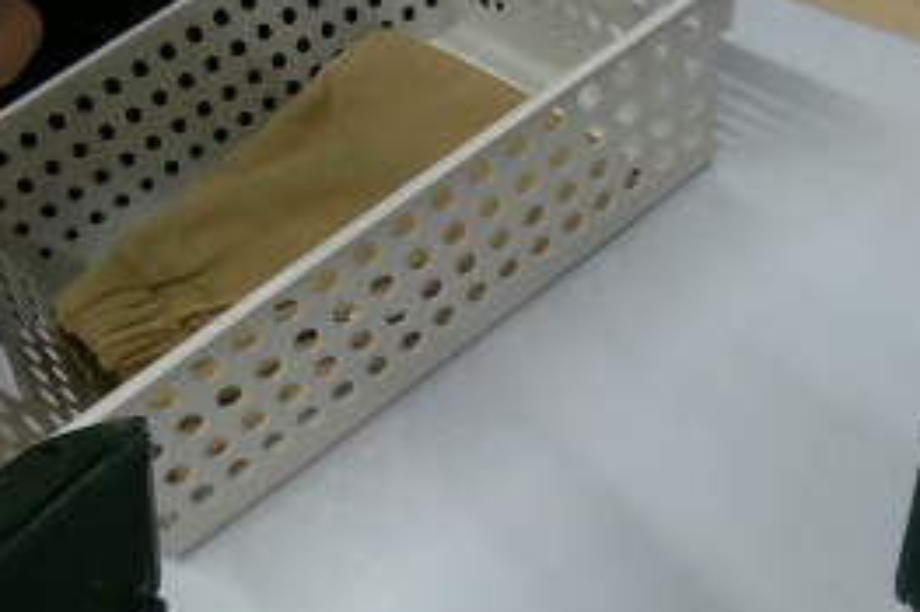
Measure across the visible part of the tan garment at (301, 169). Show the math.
True span: about 21.1 cm
Opposite edges: (70, 332), (456, 60)
Apparent span = sqrt((456 - 70)^2 + (332 - 60)^2) = 472 px
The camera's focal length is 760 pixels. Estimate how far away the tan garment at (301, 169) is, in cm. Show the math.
Distance = focal length * true span / apparent span = 760 * 21.1 / 472 = 34.0 cm
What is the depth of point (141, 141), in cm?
36.7
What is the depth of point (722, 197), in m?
0.302
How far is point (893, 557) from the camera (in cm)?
21.0
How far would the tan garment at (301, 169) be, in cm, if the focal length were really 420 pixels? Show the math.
Distance = focal length * true span / apparent span = 420 * 21.1 / 472 = 18.8 cm
